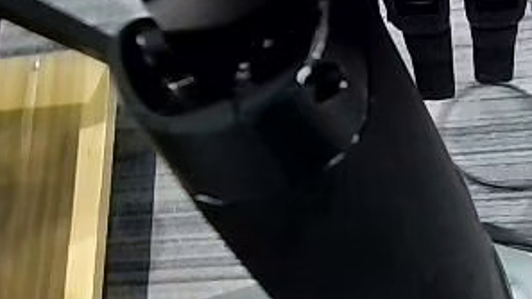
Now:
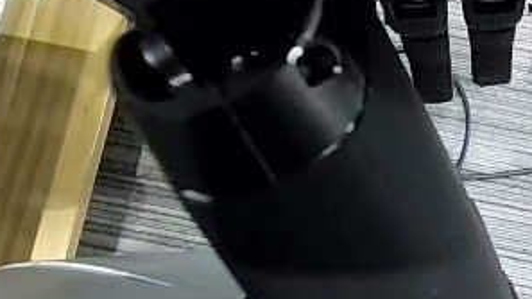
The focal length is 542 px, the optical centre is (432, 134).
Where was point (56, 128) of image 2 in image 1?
[68, 175]
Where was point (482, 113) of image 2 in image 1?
hidden
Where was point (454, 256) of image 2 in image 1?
on the gripper
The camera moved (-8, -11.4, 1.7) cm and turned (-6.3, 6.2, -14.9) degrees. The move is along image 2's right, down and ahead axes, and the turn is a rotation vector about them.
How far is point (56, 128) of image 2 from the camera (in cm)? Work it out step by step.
Match in image 1: (68, 175)
Lens distortion: small
Without the rotation = (68, 175) rotated by (6.3, -6.2, 14.9) degrees = (-17, 5)
Parallax in y = 5 - 128 = -123 px
Pixels from centre = 5 - 134 = -129 px
Depth = (focal length * move down - pixels from centre * move ahead) / parallax = (542 * (-11.4) - (-129) * 1.7) / (-123) = (-6178.8 - (-219.3)) / (-123) = -5959.5 / (-123) = 48.5 cm
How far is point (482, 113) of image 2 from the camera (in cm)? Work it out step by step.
Match in image 1: hidden, so can't triangulate
Depth: about 58.4 cm
